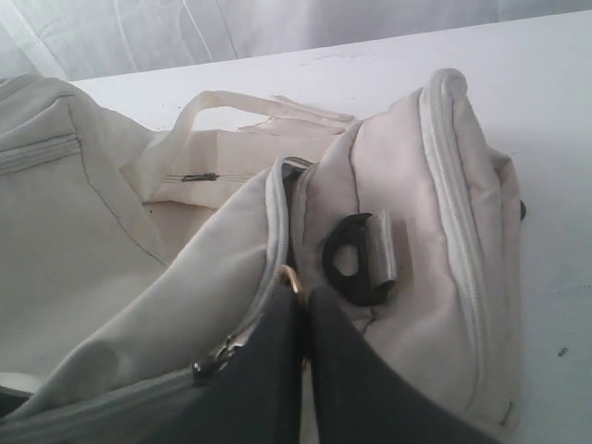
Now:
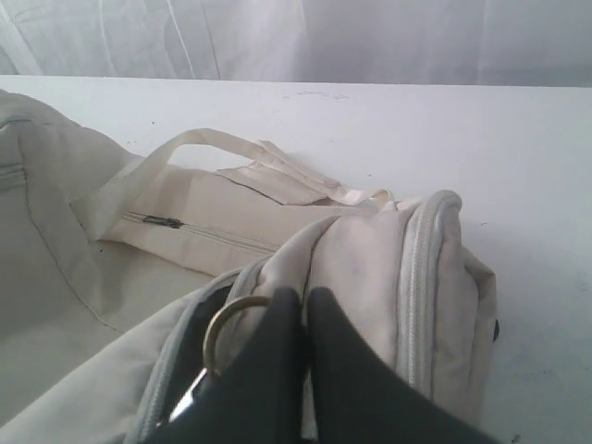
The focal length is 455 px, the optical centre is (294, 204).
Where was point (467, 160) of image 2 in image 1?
[492, 89]
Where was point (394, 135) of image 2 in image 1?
[414, 78]
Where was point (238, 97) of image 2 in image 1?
[256, 69]
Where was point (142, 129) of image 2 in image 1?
[169, 113]
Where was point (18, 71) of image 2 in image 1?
hidden
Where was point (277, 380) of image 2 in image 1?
on the gripper
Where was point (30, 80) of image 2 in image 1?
hidden
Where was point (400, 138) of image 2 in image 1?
[421, 79]
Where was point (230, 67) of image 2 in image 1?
[246, 44]
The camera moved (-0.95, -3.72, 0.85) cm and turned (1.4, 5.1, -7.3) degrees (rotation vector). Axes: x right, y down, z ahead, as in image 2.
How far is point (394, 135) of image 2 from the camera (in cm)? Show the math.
Match in image 1: (414, 78)
Lens distortion: small
Without the rotation = (414, 78) rotated by (-1.4, -5.1, 7.3) degrees = (385, 106)
Disparity in y = 106 - 135 = -29 px
Pixels from centre = 106 - 204 = -98 px
Depth = (focal length * move down - pixels from centre * move ahead) / disparity = (455 * (-3.72) - (-98) * 0.85) / (-29) = (-1692.6 - (-83.3)) / (-29) = -1609.3 / (-29) = 55.5 cm
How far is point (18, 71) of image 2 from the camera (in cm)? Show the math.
Match in image 1: hidden, so can't triangulate
Depth: about 103.1 cm
